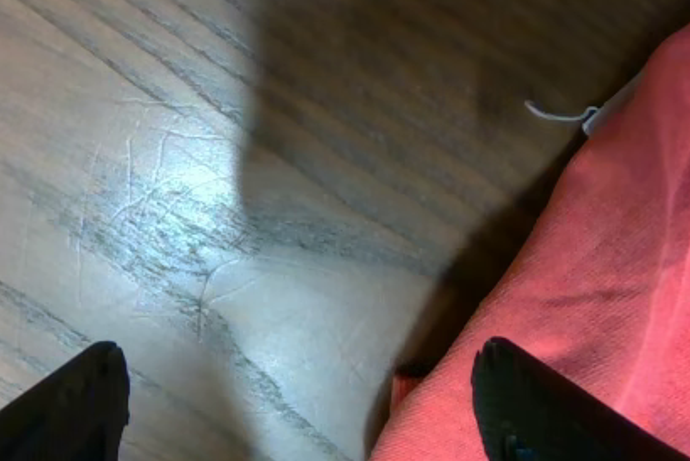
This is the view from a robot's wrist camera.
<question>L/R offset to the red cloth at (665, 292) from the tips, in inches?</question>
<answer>3.6 inches right.</answer>
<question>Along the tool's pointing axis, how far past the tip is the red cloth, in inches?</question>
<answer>1.4 inches.</answer>
